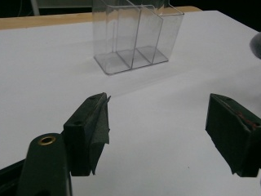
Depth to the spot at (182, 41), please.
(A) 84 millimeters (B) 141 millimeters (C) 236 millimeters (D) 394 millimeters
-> D
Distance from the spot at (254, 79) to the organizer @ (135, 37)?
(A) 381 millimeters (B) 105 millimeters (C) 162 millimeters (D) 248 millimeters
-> D
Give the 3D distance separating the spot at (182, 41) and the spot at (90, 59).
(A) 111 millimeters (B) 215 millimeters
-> B
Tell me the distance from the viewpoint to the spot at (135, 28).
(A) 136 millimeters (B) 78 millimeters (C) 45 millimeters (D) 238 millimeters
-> D
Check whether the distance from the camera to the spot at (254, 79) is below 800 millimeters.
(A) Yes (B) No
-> A
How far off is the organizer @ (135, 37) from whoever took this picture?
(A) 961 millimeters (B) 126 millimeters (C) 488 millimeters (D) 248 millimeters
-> D
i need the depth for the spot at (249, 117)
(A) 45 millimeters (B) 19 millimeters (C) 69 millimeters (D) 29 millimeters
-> C
